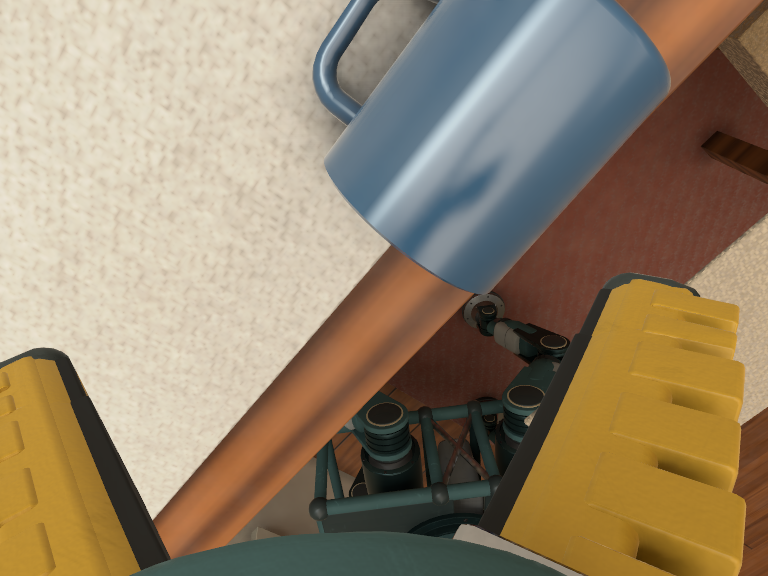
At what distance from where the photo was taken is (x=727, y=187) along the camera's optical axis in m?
1.10

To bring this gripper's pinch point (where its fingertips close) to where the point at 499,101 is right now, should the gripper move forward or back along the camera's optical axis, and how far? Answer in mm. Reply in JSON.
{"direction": "forward", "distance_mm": 50}

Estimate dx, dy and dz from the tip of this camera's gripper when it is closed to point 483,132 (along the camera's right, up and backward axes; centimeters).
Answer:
(4.1, 6.8, -5.3)

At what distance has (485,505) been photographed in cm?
83.6

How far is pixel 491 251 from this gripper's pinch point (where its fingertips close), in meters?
0.09

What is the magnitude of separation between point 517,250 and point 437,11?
8.9cm

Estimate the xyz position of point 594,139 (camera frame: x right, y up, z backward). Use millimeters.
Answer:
(70, 49, -175)

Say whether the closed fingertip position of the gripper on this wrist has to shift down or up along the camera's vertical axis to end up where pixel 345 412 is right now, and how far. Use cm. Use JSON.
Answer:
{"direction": "down", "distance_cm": 6.1}

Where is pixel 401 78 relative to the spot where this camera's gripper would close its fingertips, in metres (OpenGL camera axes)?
(0.015, 0.091, -0.068)

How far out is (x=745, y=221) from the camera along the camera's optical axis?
1.15 m

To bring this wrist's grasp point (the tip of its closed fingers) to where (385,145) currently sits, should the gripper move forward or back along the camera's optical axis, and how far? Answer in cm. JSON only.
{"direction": "forward", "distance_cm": 6.6}

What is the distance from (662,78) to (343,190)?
111mm

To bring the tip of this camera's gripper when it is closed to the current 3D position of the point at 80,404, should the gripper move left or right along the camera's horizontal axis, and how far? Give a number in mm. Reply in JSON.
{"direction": "left", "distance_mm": 45}

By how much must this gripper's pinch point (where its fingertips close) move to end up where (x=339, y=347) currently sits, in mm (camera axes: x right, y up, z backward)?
(-17, -17, -196)

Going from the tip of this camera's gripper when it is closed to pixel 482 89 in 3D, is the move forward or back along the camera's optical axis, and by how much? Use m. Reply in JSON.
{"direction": "forward", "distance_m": 0.050}

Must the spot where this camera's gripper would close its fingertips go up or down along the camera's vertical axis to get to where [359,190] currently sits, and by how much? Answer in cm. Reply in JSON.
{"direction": "up", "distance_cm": 5.3}

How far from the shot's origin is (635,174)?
107.8cm

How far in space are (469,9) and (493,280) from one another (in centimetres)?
9.5

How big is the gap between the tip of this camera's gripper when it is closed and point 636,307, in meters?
0.06

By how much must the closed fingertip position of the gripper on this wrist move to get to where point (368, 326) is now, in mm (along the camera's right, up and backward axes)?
(0, -4, -190)
